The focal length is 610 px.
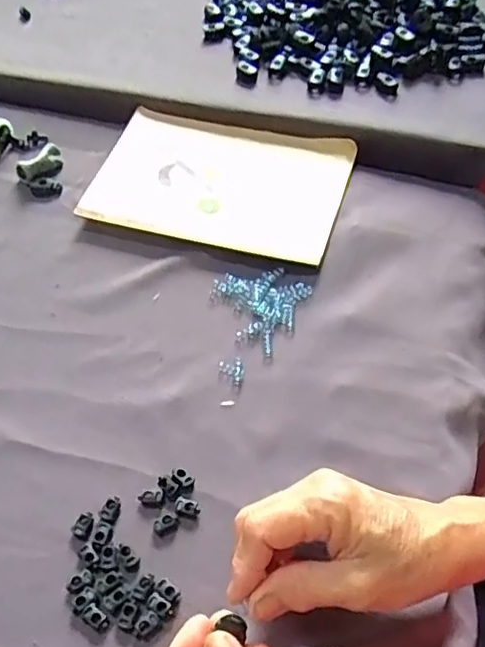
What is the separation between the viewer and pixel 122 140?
56.4cm

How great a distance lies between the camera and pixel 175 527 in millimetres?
361

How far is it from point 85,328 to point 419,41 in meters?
0.409

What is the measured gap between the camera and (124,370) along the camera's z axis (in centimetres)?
43.3

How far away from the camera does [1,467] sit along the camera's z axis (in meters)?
0.388

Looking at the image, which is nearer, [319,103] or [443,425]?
[443,425]

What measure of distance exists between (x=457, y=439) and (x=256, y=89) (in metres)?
0.369

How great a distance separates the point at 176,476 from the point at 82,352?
0.126 m

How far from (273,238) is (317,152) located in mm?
102

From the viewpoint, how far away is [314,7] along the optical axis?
2.051 ft

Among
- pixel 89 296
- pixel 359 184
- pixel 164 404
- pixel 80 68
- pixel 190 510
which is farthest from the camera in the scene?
pixel 80 68

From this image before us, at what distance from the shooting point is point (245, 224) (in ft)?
1.662

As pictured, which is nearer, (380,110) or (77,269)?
(77,269)

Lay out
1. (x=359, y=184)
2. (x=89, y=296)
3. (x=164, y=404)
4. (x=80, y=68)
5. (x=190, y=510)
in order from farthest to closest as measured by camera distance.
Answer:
(x=80, y=68), (x=359, y=184), (x=89, y=296), (x=164, y=404), (x=190, y=510)

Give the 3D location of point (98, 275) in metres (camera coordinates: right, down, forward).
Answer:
(-0.117, -0.038, 0.491)

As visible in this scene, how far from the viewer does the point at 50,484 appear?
38.1 cm

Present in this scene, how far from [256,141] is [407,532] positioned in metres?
0.387

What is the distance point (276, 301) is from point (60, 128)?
0.292 m

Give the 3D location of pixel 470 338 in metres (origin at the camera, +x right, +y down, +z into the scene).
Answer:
(0.167, 0.012, 0.456)

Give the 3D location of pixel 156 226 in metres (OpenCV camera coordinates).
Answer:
(-0.072, -0.079, 0.505)

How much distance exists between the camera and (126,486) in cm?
37.7

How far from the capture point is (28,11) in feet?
2.291

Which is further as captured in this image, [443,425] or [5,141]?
[5,141]
